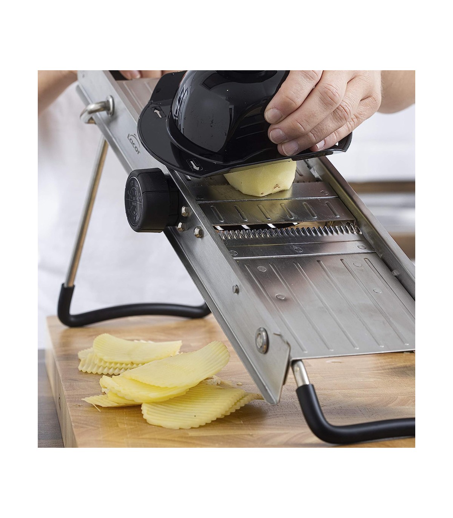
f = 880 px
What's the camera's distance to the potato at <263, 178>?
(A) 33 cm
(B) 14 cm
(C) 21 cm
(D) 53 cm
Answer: (D) 53 cm
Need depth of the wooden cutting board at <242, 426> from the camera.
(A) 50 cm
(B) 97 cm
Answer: (A) 50 cm
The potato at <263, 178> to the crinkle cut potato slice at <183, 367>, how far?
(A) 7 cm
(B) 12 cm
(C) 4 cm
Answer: (B) 12 cm
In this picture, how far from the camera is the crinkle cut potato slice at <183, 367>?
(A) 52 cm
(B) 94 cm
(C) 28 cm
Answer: (A) 52 cm
